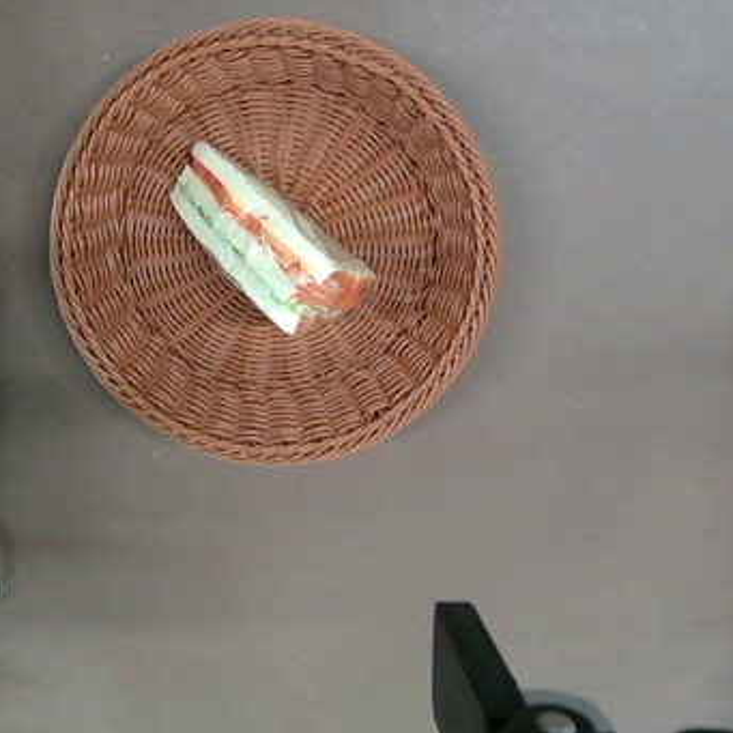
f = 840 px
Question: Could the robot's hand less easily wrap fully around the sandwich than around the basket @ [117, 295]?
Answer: No

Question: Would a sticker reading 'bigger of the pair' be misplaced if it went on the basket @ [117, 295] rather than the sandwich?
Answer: No

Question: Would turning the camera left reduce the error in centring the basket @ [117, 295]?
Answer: Yes

